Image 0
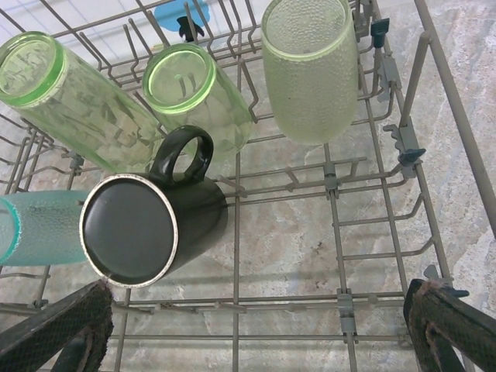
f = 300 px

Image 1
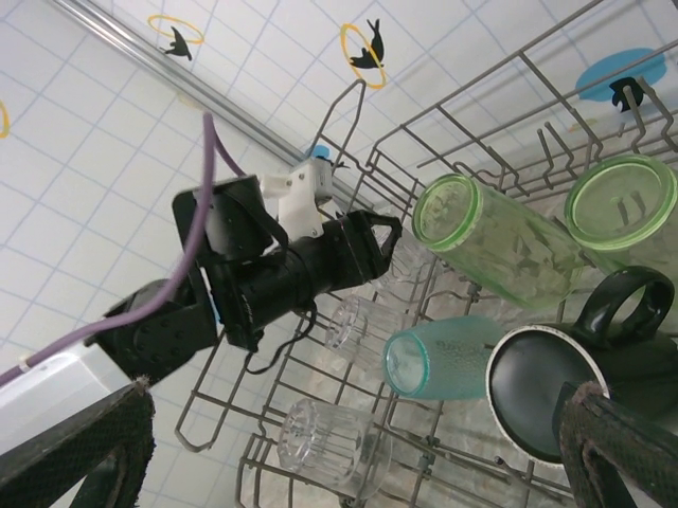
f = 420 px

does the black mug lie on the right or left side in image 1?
right
